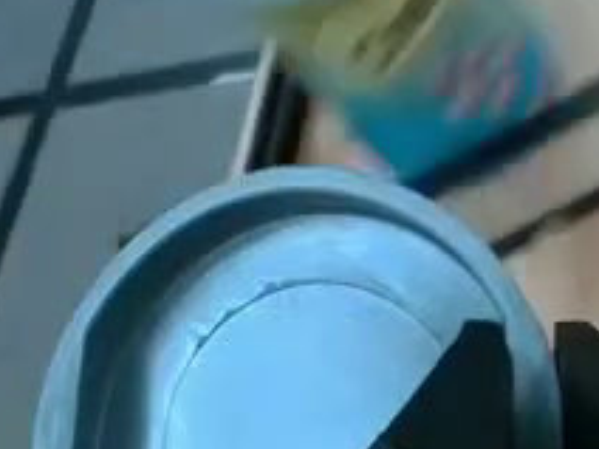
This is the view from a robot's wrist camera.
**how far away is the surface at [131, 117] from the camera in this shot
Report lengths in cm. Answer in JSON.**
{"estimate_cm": 202.6}

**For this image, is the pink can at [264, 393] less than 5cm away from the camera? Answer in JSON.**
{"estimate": false}

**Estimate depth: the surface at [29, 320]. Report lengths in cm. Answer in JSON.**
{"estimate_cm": 189.2}

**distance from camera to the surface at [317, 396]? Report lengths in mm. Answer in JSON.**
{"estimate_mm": 114}

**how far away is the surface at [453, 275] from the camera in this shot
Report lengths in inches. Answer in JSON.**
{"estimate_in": 4.2}

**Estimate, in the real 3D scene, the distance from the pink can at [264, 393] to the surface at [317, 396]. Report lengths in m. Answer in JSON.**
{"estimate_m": 0.007}

